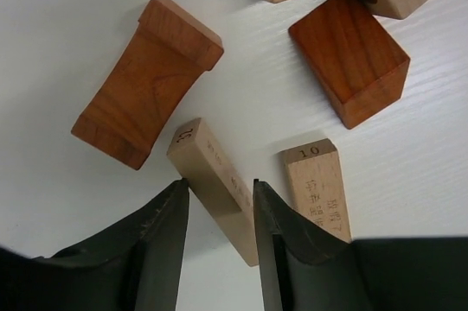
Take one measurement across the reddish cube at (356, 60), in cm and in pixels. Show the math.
Real size ≈ 5.6 cm
Edge pixels: (320, 4), (386, 106)
Apparent size = sqrt((386 - 320)^2 + (106 - 4)^2) = 121 px
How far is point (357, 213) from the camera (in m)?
0.190
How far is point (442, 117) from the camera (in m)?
0.167
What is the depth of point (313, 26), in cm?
14.0
